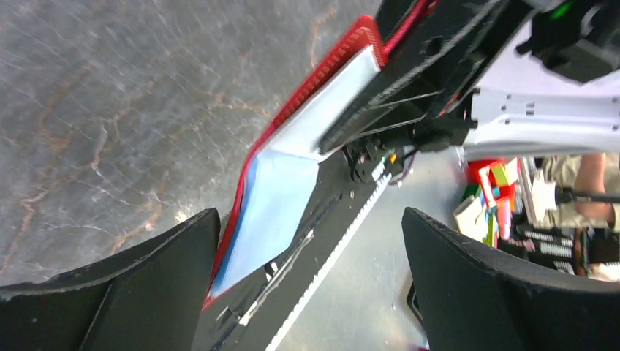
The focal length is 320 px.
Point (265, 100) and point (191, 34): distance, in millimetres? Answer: 100 millimetres
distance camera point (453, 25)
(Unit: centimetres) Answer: 14.7 centimetres
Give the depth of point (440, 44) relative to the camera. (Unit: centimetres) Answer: 15.3 centimetres
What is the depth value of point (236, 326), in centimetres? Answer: 32.9 centimetres
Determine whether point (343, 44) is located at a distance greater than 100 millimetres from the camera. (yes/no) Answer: yes
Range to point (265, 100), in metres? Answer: 0.366 metres
